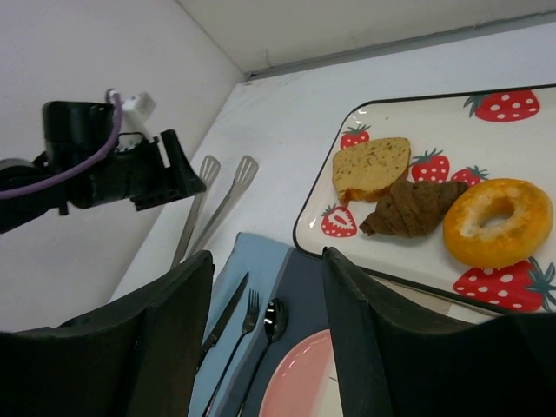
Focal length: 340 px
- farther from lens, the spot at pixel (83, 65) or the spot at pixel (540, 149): The spot at pixel (83, 65).
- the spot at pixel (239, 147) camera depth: 731 mm.
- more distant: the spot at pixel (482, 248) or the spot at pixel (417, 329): The spot at pixel (482, 248).
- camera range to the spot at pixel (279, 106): 718 mm.
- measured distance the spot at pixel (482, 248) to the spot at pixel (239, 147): 526 mm.
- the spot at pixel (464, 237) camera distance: 329 mm.
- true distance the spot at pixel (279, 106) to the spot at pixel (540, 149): 478 mm.
